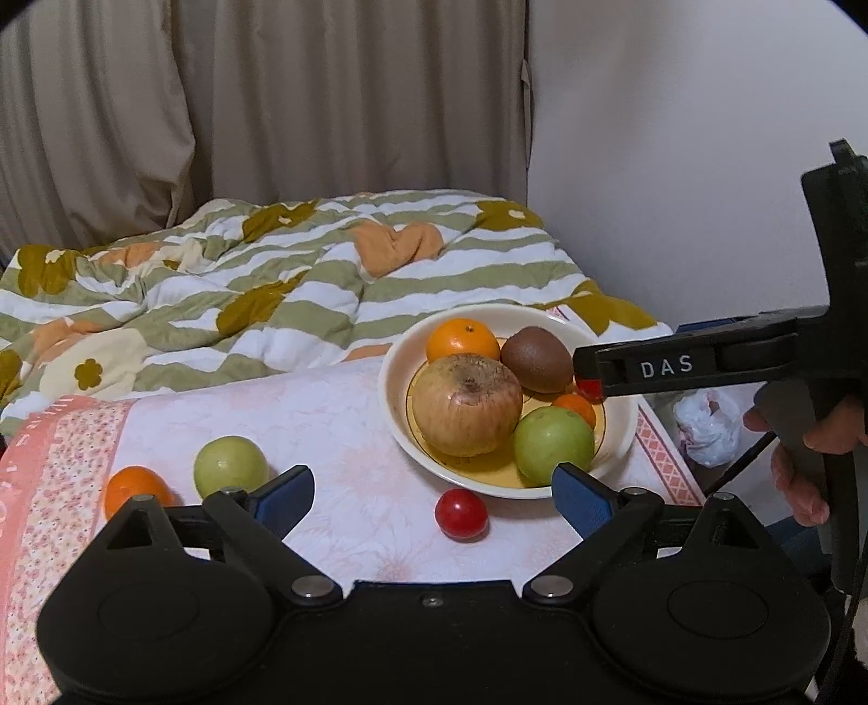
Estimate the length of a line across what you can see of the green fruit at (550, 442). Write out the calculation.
Physical size: about 5.2 cm
Endpoints: (514, 457), (590, 428)
Apparent size = sqrt((590 - 514)^2 + (457 - 428)^2) = 81 px
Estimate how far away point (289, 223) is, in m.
1.068
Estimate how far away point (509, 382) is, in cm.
26.0
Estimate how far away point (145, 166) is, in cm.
89.6
